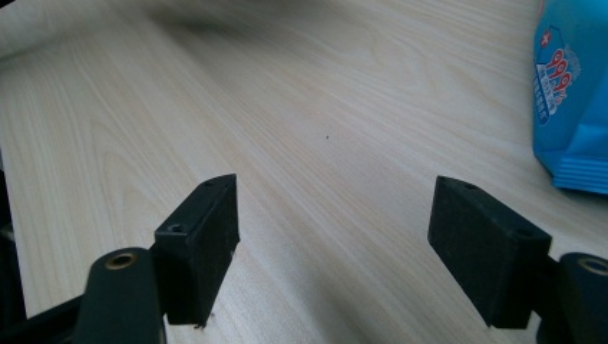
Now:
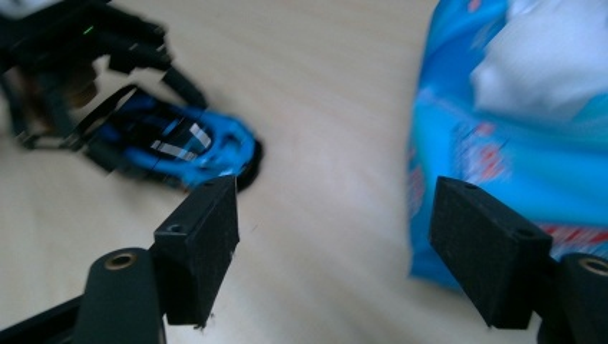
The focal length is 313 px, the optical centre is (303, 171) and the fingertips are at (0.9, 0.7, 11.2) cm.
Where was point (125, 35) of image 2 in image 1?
out of view
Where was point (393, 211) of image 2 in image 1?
[510, 118]
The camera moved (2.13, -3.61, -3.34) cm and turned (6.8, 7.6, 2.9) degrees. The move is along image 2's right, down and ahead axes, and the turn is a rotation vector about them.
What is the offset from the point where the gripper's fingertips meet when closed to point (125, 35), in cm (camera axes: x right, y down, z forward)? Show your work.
In image 1: out of view, so can't triangulate
Depth by eye ~ 22.9 cm
Right of the camera ~ -13.2 cm
Down from the camera ~ -10.1 cm
Offset = (right, down, depth) - fingertips = (-13.2, -10.1, 22.9) - (0.9, 0.7, 11.2) = (-14.1, -10.8, 11.7) cm
Would the fingertips close on that exact spot? no
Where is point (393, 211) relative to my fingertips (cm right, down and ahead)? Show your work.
In image 1: (510, 118)
Lens distortion: small
Corrected for the turn = (510, 118) rotated by (-6.8, -7.6, -2.9) degrees = (451, 150)
Parallax in y = 150 - 211 = -61 px
Pixels from centre = 150 - 171 = -21 px
Depth = (focal length * move down - pixels from centre * move ahead) / parallax = (313 * (-3.61) - (-21) * (-3.34)) / (-61) = (-1129.93 - 70.14) / (-61) = -1200.07 / (-61) = 19.7 cm
Right of the camera = (x - centre x) * depth / focal length = (393 - 303) * 19.7 / 313 = 5.7 cm
Down from the camera = (y - centre y) * depth / focal length = (211 - 171) * 19.7 / 313 = 2.5 cm
Offset = (right, down, depth) - fingertips = (5.7, 2.5, 19.7) - (0.9, 0.7, 11.2) = (4.8, 1.8, 8.5) cm
Would the fingertips close on that exact spot? no
